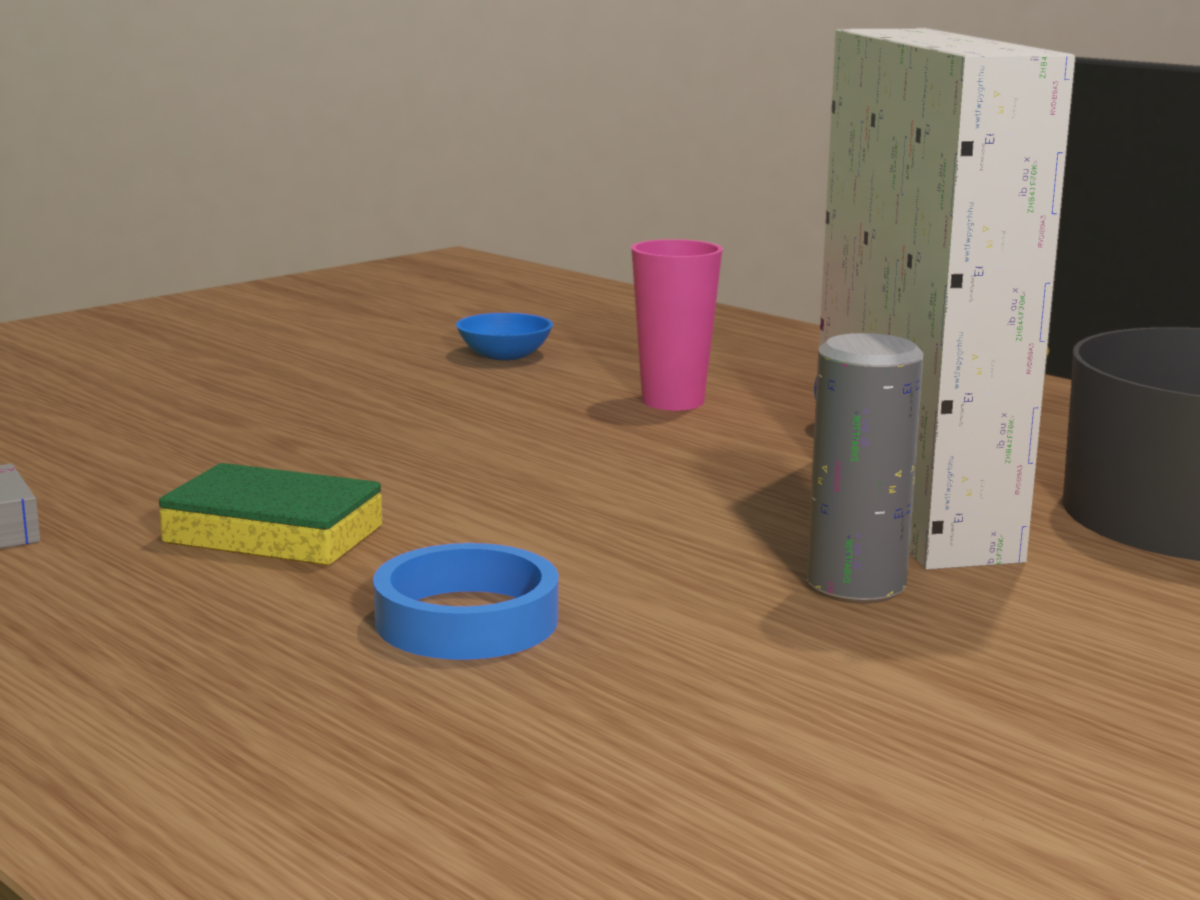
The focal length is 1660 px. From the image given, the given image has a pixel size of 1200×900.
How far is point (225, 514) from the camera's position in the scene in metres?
0.919

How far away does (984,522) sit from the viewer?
2.990 feet

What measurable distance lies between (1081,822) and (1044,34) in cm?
371.2

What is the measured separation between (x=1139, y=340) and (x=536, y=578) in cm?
44.4

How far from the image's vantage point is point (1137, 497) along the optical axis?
0.941m

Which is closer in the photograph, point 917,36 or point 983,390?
point 983,390

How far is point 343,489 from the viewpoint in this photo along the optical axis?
948mm

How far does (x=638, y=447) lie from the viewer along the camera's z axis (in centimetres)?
111.7

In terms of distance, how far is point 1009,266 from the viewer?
34.16 inches

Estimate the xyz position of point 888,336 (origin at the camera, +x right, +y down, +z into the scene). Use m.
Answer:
(0.150, -0.059, 0.863)

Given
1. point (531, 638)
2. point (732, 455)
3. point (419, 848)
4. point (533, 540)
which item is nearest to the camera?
point (419, 848)

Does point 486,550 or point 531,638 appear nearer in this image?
point 531,638

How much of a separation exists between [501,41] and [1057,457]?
2.866 m

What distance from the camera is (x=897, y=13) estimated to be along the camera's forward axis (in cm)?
396.5

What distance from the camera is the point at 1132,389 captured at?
92.8 centimetres

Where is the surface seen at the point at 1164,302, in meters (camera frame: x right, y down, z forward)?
(0.744, -0.194, 2.192)

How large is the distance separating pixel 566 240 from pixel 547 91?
0.351m
